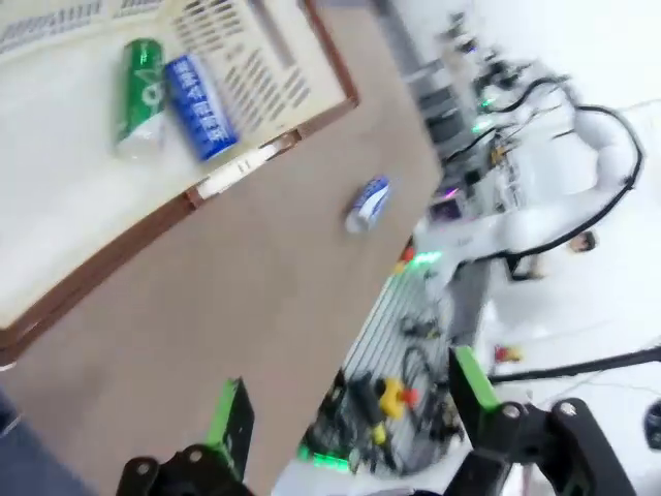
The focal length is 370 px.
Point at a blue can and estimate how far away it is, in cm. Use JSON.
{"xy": [368, 206], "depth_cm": 65.2}
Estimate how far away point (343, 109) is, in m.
0.33
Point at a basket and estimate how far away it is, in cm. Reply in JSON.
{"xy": [72, 196], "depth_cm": 28.9}
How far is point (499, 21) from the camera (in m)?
2.58
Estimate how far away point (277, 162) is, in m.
0.54
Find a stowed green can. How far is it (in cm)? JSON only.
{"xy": [140, 78], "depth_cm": 32.3}
